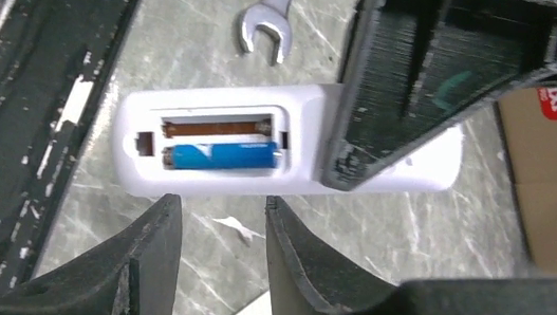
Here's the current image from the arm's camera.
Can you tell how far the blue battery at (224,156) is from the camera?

7.1 inches

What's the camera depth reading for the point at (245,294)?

12.9 inches

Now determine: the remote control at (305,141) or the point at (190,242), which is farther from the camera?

the point at (190,242)

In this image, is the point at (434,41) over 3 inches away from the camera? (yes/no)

yes

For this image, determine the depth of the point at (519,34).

6.6 inches

